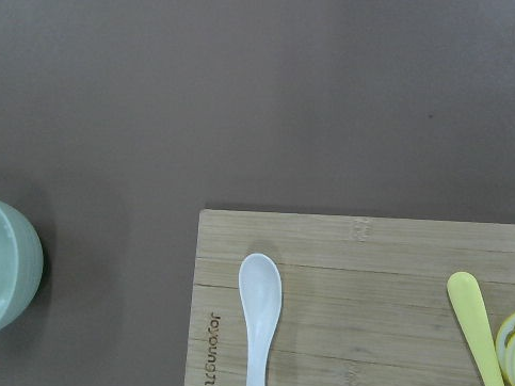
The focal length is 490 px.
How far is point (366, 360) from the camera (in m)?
0.373
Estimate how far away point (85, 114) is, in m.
0.488
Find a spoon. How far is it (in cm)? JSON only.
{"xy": [259, 276], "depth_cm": 39.0}
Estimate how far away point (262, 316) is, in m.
0.388
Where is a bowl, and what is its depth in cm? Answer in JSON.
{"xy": [15, 244], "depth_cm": 42.1}
